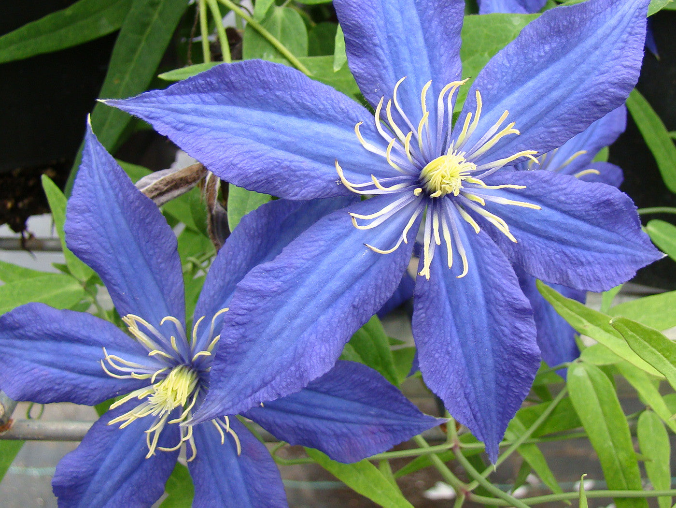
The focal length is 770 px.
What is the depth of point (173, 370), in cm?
17.1
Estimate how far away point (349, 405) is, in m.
0.167
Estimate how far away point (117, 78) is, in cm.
24.3
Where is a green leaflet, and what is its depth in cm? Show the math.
Location: (593, 326)
Edge pixels: (537, 283), (660, 375)
Apparent size = √((660 − 537)² + (375 − 283)²) = 154 px
Real size ≈ 3.5 cm
Depth = focal length × real size / apparent size = 770 × 3.5 / 154 = 17.5 cm
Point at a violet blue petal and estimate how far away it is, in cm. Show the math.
Location: (265, 129)
Edge pixels: (105, 101), (389, 167)
Apparent size = √((389 − 105)² + (167 − 101)²) = 292 px
Real size ≈ 5.3 cm
Depth = focal length × real size / apparent size = 770 × 5.3 / 292 = 14.0 cm
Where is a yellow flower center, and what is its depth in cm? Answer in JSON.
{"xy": [446, 174], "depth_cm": 14.3}
